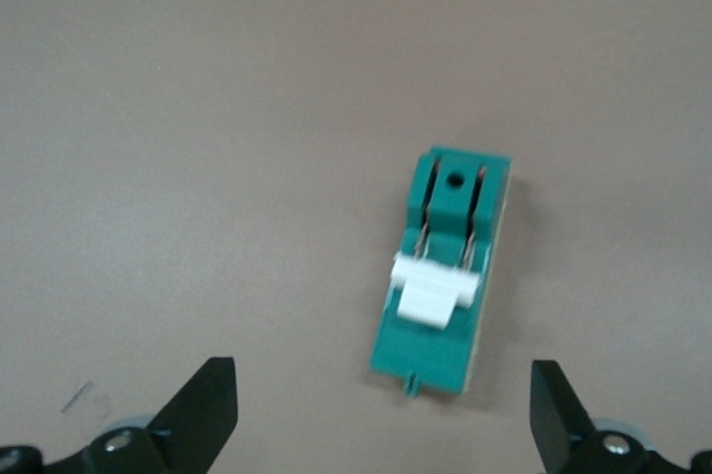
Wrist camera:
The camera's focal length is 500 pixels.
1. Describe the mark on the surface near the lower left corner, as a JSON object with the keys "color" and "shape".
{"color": "dark grey", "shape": "short diagonal streak"}
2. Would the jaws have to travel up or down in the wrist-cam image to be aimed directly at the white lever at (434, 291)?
up
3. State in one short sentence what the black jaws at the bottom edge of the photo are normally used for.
They are used to grasp and hold objects.
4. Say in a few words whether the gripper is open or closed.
Open
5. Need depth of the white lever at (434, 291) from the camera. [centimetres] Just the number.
21.5
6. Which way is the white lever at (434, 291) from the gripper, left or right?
right
